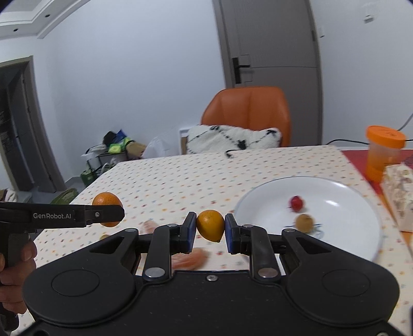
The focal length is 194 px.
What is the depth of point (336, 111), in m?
1.23
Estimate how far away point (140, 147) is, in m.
1.76
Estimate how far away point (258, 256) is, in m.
0.07
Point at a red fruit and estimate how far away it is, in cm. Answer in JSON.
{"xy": [297, 202], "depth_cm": 27.0}
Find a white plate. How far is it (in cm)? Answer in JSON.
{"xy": [335, 188], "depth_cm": 26.4}
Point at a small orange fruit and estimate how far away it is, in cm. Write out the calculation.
Position in the image: (210, 225)
Opposite edges: (210, 209), (210, 241)
Size in pixels = 241 - 209 = 32 px
Physical size ≈ 2.2 cm
Distance = focal length × physical size / size in pixels = 194 × 2.2 / 32 = 13.3 cm
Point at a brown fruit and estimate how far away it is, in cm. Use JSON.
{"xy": [304, 222], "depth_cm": 22.5}
